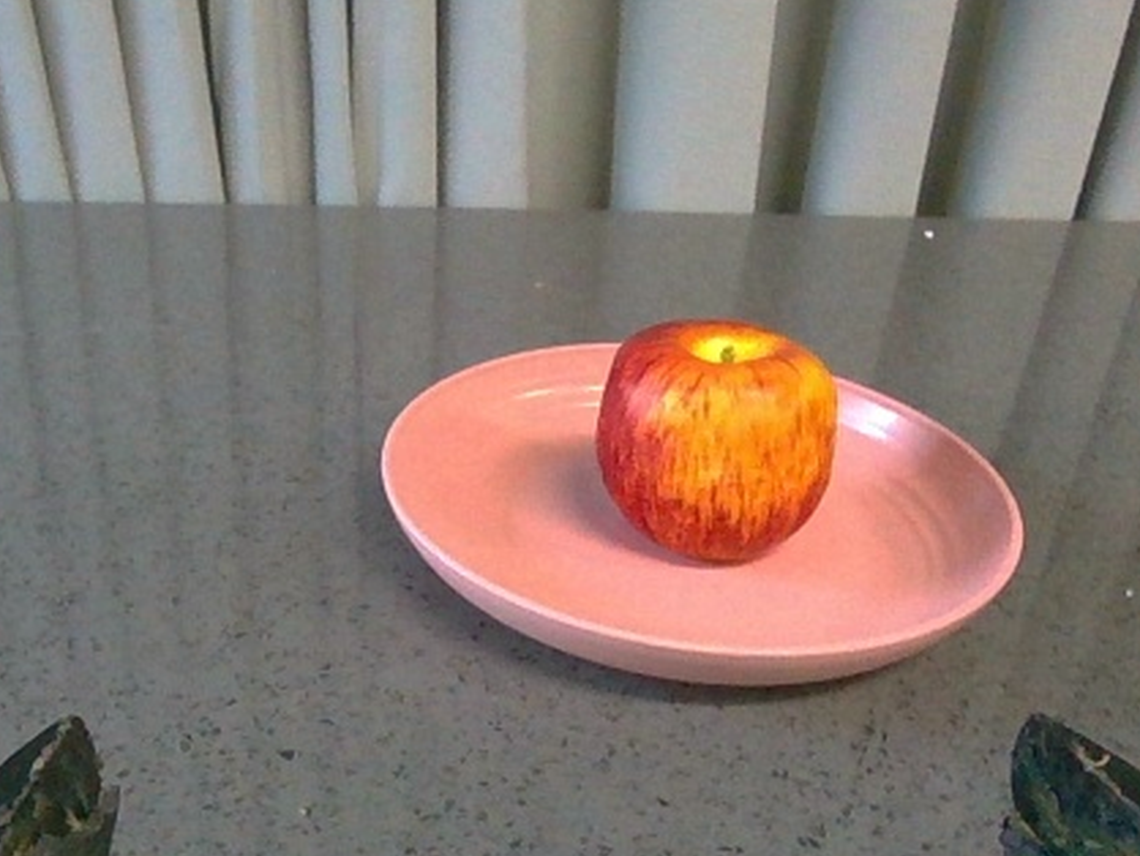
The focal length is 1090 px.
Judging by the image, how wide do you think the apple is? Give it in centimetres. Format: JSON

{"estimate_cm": 6.9}

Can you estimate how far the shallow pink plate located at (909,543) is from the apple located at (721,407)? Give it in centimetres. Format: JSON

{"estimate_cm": 8.8}

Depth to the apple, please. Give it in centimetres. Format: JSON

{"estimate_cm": 30.2}

